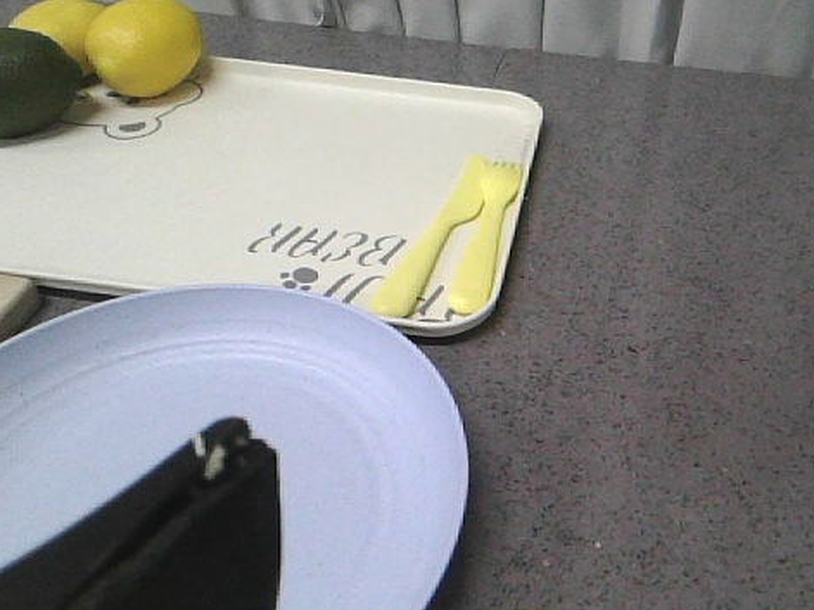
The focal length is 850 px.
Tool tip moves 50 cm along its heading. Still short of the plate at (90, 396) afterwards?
no
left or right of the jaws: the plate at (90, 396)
left
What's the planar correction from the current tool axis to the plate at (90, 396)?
left 19.9 cm and down 12.8 cm
